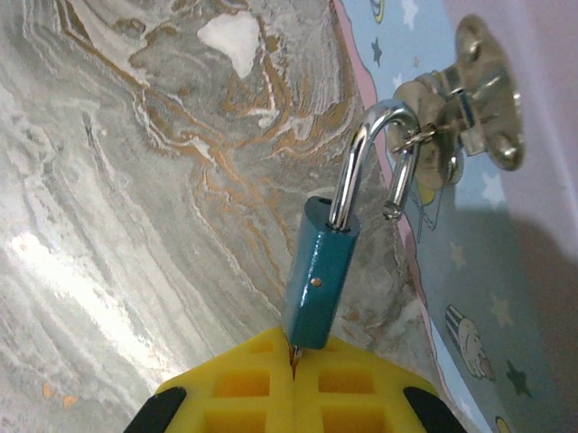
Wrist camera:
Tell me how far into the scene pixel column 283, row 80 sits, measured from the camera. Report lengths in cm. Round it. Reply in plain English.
That's 11 centimetres.
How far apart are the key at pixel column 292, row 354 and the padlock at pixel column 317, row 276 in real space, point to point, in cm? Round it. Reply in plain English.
I'd say 2 centimetres.
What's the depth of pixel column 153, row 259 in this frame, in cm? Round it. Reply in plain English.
11 centimetres.
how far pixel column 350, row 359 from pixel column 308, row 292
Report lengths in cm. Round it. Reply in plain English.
Just about 2 centimetres.
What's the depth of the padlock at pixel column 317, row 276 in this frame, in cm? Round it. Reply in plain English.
Roughly 7 centimetres.
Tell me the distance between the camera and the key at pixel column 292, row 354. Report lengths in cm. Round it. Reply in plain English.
8 centimetres.
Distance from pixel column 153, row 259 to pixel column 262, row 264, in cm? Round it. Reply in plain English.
Looks like 3 centimetres.
